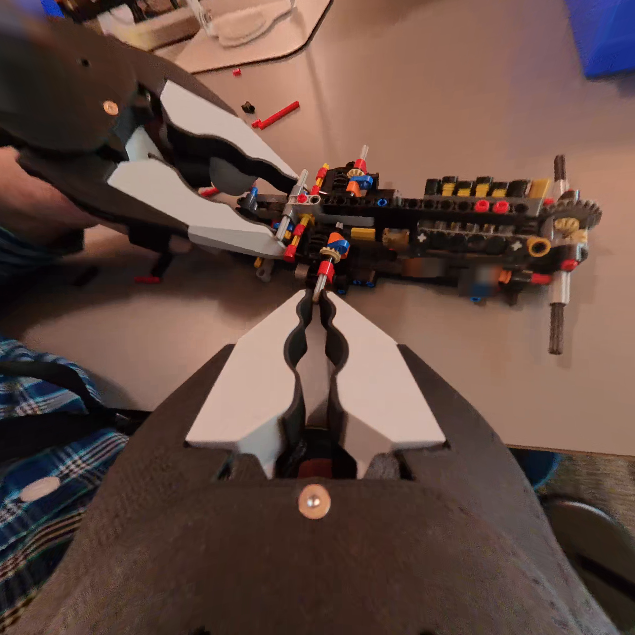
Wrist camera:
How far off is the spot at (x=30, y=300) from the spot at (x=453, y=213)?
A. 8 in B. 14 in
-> B. 14 in
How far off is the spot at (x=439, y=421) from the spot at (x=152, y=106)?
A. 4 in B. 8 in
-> B. 8 in
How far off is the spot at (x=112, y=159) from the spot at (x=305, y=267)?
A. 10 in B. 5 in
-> B. 5 in
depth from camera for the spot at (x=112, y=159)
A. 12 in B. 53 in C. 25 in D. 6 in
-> D. 6 in
